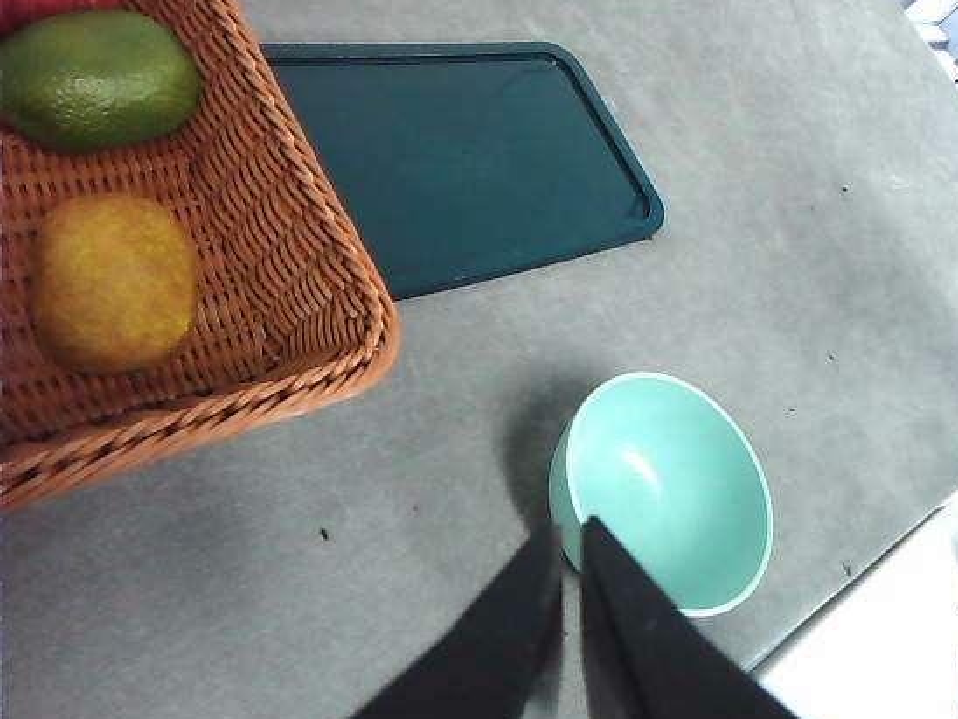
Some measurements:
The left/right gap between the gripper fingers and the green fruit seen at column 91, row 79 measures 7.6 in left.
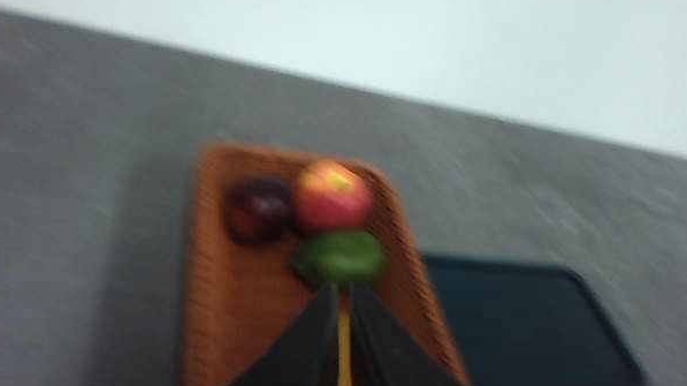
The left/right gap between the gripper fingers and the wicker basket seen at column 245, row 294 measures 3.3 in left.
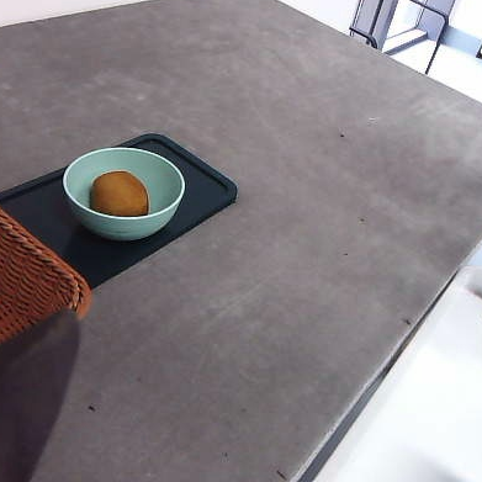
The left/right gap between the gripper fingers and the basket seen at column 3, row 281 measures 9.9 in left.
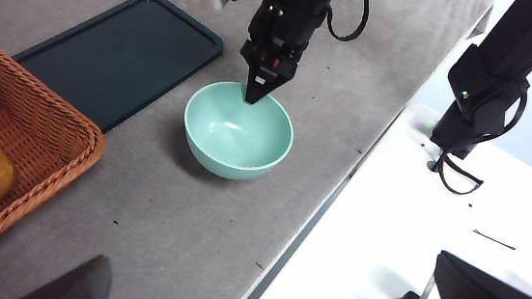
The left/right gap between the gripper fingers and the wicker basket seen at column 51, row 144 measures 9.6 in left.
